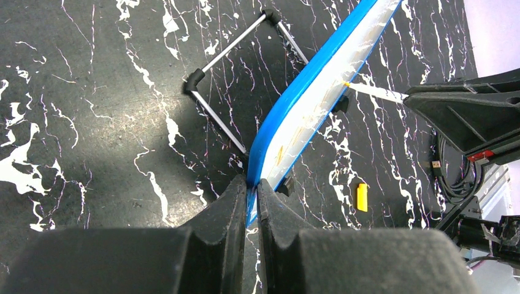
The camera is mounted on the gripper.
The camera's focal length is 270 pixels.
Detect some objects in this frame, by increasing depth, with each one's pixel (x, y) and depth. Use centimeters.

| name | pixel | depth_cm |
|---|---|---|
| metal rod frame | [280, 26] | 33.2 |
| yellow block | [362, 189] | 39.9 |

